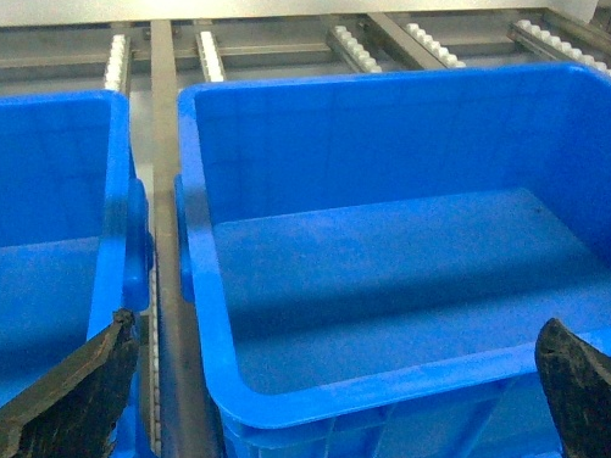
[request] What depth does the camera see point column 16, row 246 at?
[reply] 18.9in
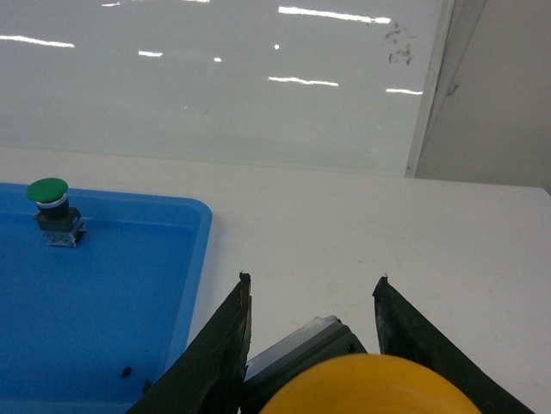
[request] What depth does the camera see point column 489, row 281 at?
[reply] 17.6in
